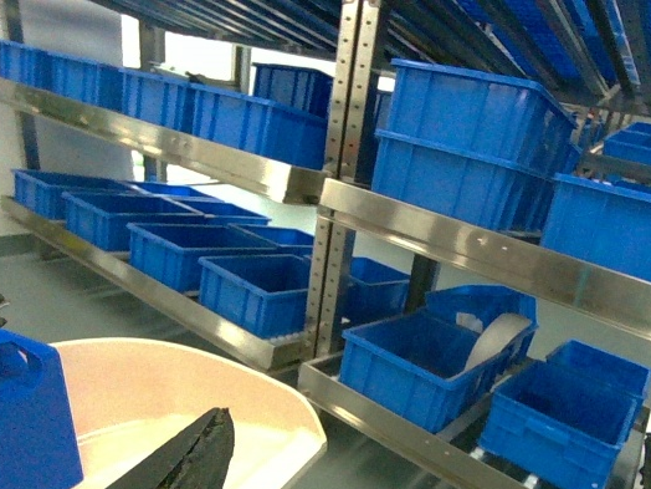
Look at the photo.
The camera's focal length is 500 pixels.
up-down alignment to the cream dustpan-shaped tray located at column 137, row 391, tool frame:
down: 0.134 metres
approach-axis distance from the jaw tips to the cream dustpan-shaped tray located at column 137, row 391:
0.169 metres
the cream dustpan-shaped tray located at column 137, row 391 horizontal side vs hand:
left
